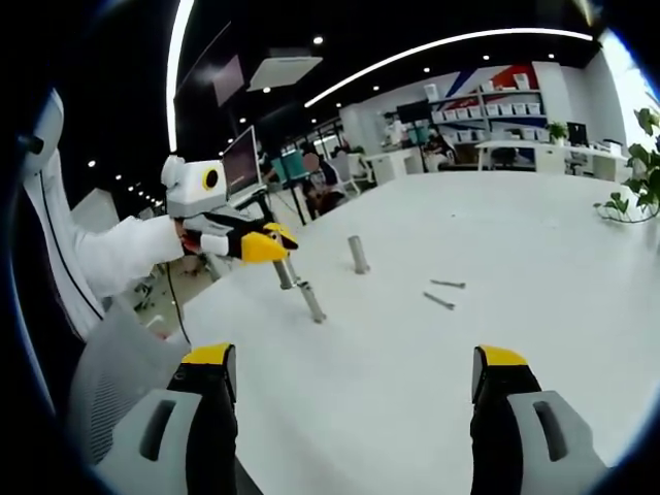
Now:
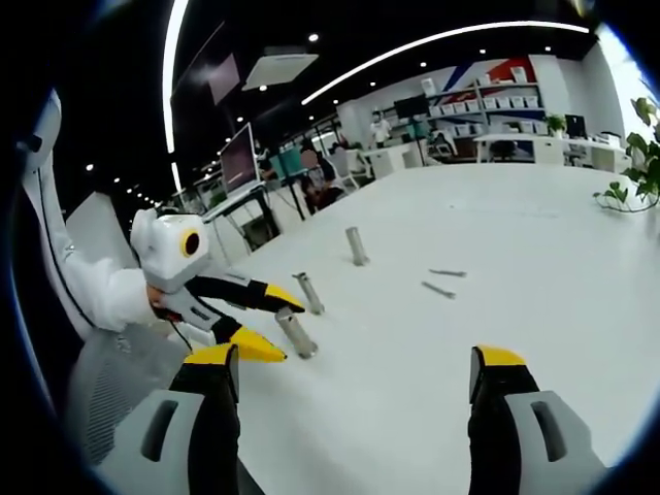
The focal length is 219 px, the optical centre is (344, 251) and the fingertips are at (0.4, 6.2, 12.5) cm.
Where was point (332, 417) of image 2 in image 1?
[332, 422]
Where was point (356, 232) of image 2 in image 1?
[358, 241]
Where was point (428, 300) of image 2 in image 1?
[429, 311]
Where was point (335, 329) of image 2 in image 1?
[337, 337]
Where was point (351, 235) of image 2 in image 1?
[353, 244]
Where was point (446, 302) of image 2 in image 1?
[446, 313]
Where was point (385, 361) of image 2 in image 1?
[385, 370]
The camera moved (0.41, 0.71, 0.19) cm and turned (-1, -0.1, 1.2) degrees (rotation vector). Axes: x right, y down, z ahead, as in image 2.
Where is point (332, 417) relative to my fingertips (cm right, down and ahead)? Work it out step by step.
Same point in image 1: (332, 422)
Lens distortion: too large to triangulate
Depth ≈ 15.2 cm
Right of the camera ≈ -1.0 cm
Down from the camera ≈ 14.6 cm
Offset = (right, down, depth) − fingertips = (-1.0, 14.6, 15.2) − (0.4, 6.2, 12.5) = (-1.4, 8.4, 2.7) cm
Between the fingers? no
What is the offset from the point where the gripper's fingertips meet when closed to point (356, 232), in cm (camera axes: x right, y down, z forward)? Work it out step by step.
Same point in image 1: (358, 241)
Lens distortion: small
With the camera's turn undone = (358, 241) rotated by (1, 0.1, -1.2) degrees = (358, 237)
Parallax in y = 237 − 232 = 5 px, too small to triangulate
Depth ≈ 35.2 cm
Right of the camera = (x − centre x) × depth ÷ focal length = (356 − 344) × 35.2 ÷ 219 = 1.9 cm
Down from the camera = (y − centre y) × depth ÷ focal length = (232 − 251) × 35.2 ÷ 219 = -3.1 cm
Offset = (right, down, depth) − fingertips = (1.9, -3.1, 35.2) − (0.4, 6.2, 12.5) = (1.5, -9.3, 22.7) cm
Between the fingers? no
